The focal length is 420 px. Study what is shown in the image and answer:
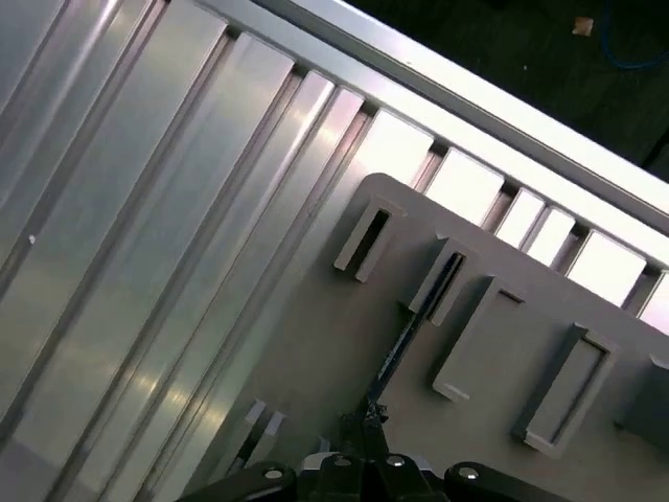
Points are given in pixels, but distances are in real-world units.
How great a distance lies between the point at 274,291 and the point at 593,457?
0.170 m

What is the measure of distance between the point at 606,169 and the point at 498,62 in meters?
0.971

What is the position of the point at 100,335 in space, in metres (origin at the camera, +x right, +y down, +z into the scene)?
(-0.116, 0.039, 0.206)

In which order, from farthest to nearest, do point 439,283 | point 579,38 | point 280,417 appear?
point 579,38, point 280,417, point 439,283

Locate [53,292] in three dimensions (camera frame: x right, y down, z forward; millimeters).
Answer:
(-140, 18, 206)

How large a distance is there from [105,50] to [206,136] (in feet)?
0.221

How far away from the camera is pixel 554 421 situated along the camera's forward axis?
184 millimetres

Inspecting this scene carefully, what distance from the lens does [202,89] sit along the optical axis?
0.667 ft

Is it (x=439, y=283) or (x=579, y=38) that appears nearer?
(x=439, y=283)

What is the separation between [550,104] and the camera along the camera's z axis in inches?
40.02

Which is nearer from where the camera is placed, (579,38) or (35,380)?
(35,380)

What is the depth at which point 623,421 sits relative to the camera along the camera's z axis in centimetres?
19.0

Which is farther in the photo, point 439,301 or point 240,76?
point 240,76

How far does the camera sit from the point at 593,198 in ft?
0.653

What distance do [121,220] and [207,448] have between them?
120 millimetres

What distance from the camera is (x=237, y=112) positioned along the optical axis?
0.203 meters

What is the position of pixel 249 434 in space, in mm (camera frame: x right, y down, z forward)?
(-39, 83, 192)

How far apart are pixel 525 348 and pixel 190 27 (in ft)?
0.737

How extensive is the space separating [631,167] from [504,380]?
0.392ft

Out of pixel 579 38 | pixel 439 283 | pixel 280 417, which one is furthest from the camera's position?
pixel 579 38

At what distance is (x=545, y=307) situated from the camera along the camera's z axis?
0.635 ft

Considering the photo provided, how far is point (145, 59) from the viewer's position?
20.4 cm

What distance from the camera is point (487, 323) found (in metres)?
0.186
